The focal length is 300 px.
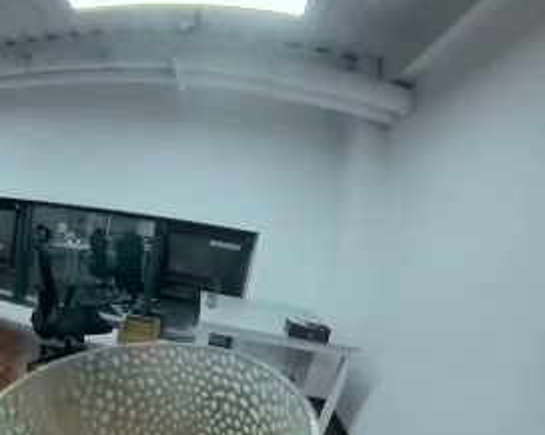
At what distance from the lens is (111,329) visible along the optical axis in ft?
5.21

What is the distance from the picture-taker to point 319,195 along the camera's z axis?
243.3 centimetres

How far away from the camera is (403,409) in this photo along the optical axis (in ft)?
4.31

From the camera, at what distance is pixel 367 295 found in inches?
77.99

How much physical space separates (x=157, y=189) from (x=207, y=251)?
2.222 ft

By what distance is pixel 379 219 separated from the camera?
207.1 cm

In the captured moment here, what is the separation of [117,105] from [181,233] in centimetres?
120.3

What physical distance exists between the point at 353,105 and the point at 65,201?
222.8 centimetres

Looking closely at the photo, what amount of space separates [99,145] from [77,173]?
11.84 inches

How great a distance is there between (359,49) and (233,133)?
3.525 ft

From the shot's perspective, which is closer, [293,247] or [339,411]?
[339,411]

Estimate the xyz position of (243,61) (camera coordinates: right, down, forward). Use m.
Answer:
(-0.114, -0.886, 1.752)

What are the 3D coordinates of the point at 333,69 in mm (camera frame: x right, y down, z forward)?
(383, -843, 1845)

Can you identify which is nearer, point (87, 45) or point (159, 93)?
point (87, 45)

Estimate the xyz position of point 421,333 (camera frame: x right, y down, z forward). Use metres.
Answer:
(0.724, 0.492, 1.415)

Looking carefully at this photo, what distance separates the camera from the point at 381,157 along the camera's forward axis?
218.3cm

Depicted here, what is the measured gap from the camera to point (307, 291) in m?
2.37

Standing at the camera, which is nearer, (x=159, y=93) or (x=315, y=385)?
(x=315, y=385)

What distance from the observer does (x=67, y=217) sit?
2.33 meters

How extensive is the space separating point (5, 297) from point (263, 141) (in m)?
2.95

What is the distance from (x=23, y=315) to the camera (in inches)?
82.77
